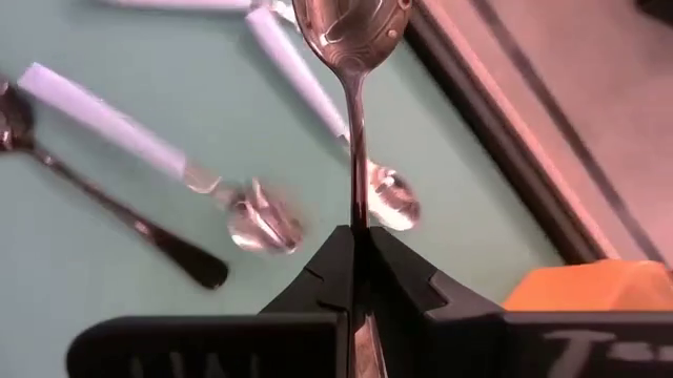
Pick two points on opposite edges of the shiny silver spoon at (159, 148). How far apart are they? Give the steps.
True size ≈ 15.3 cm
Edges: (48, 68), (296, 248)
Size in the image = √((296 − 48)² + (248 − 68)²) = 306 px
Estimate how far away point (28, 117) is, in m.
0.17
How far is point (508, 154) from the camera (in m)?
0.23
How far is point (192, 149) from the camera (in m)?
0.18
